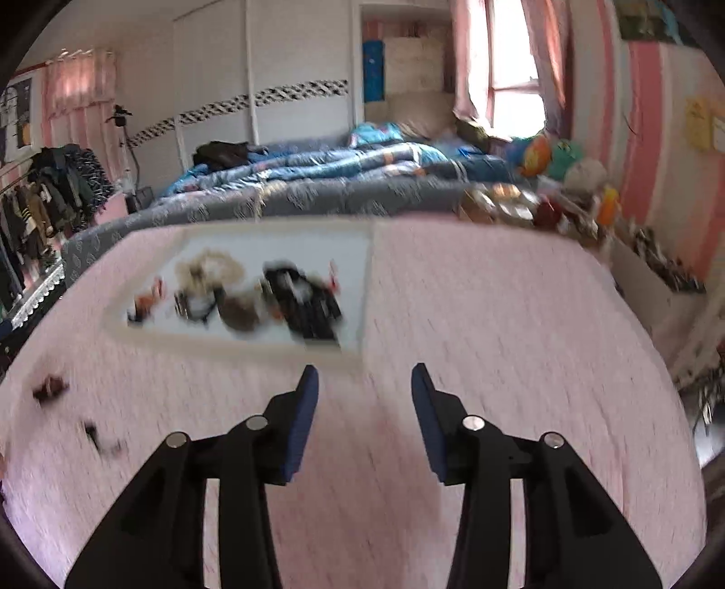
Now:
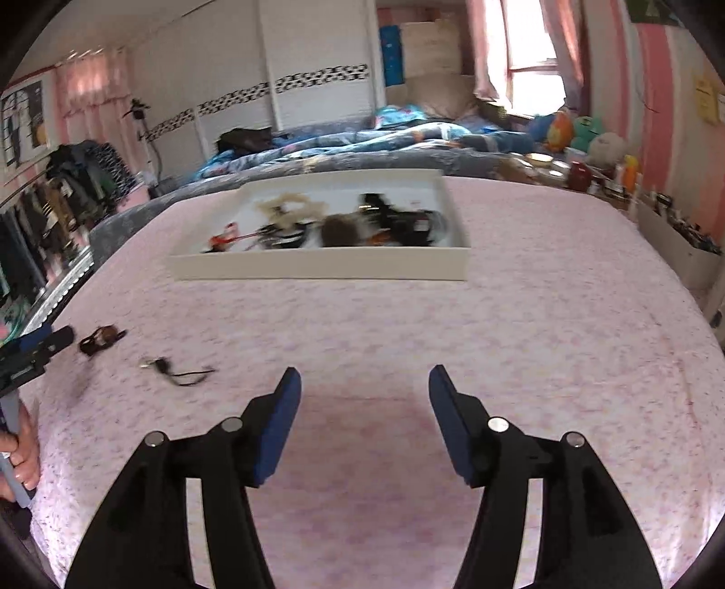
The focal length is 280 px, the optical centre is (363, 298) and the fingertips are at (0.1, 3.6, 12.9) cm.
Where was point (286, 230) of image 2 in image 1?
[200, 299]
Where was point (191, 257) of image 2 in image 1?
[115, 325]
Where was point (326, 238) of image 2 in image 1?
[228, 319]
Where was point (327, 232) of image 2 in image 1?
[228, 313]
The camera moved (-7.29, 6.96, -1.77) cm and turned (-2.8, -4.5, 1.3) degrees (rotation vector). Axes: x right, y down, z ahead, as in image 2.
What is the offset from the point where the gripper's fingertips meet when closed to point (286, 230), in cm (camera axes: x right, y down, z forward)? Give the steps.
Match in image 1: (200, 299)
Lens distortion: too large to triangulate
Depth ≈ 31.5 cm
Right of the camera ≈ -9.2 cm
Down from the camera ≈ -8.0 cm
Offset = (right, down, depth) - fingertips = (-9.2, -8.0, 31.5) - (0.1, 3.6, 12.9) = (-9.3, -11.6, 18.6) cm
Between the fingers? no
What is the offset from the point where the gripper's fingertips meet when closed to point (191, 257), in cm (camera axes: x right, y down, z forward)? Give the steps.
Match in image 1: (115, 325)
Lens distortion: too large to triangulate
Depth ≈ 26.0 cm
Right of the camera ≈ -18.7 cm
Down from the camera ≈ -4.5 cm
Offset = (right, down, depth) - fingertips = (-18.7, -4.5, 26.0) - (0.1, 3.6, 12.9) = (-18.8, -8.1, 13.1) cm
Between the fingers? no
